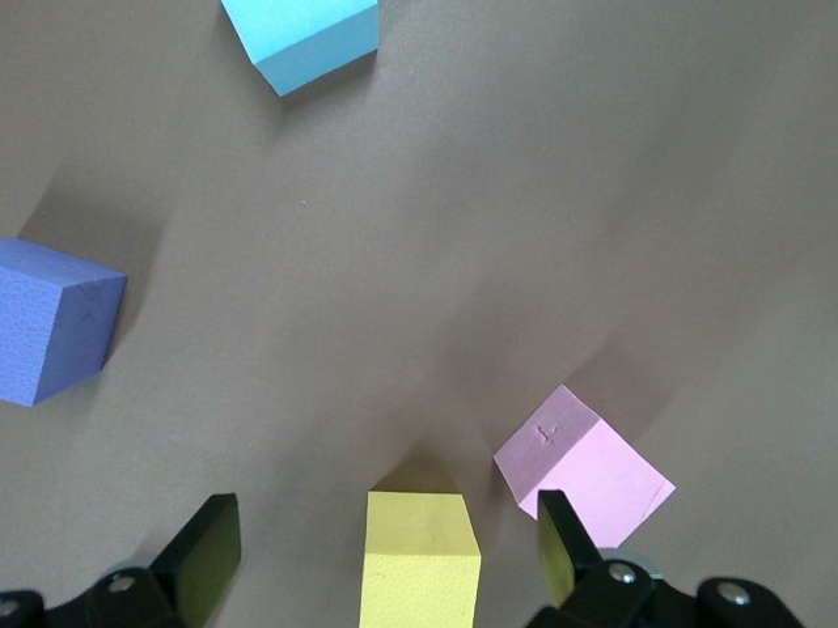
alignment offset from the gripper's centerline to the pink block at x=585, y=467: right 10 centimetres, down 3 centimetres
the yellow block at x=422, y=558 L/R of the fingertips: right
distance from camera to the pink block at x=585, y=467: 26 centimetres
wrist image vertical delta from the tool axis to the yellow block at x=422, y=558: down 8 centimetres
